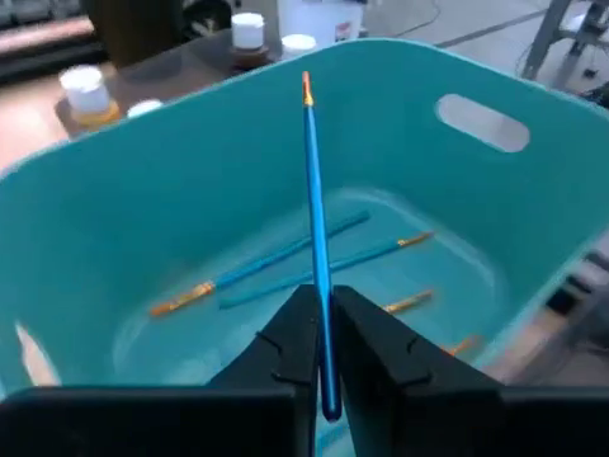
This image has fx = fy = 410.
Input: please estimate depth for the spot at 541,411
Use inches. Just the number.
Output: 1.4
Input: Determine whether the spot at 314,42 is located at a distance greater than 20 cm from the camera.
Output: Yes.
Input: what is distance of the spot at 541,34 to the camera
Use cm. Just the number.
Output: 237.8
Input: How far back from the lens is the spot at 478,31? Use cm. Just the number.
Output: 291.9
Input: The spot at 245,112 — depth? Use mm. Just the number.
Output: 238
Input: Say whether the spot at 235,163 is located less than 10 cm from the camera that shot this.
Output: No.
